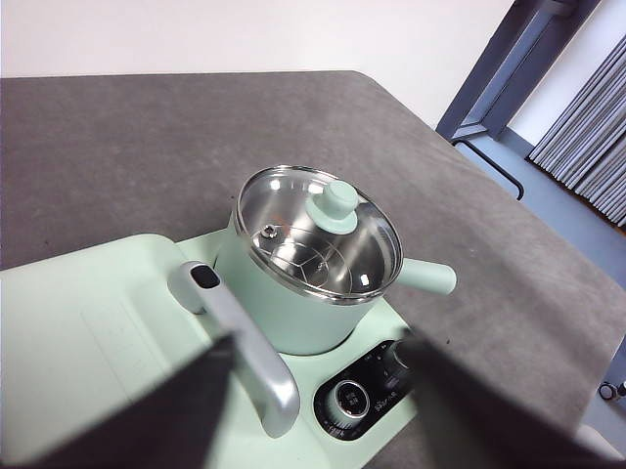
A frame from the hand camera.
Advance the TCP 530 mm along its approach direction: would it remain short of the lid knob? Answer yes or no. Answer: no
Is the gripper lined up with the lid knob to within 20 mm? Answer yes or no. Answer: no
